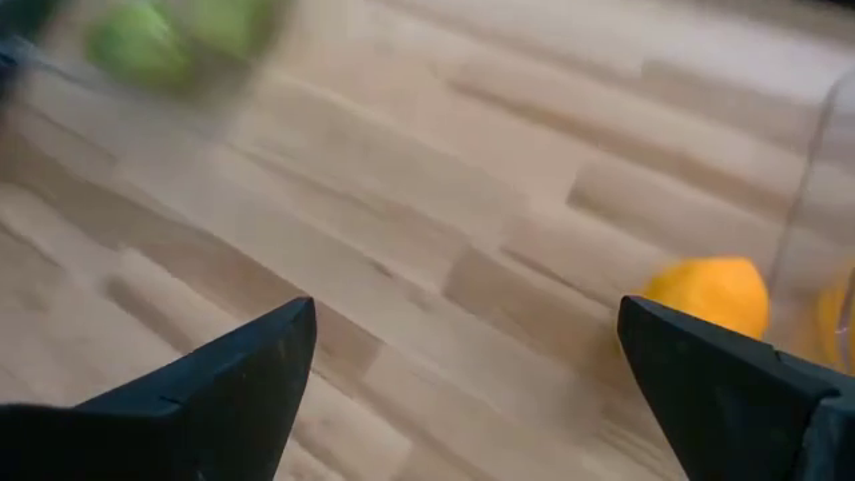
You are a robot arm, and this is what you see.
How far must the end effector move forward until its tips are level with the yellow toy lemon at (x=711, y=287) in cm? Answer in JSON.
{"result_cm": 9.8}
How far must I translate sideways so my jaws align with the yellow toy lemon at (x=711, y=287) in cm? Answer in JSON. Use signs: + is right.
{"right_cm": 12.7}
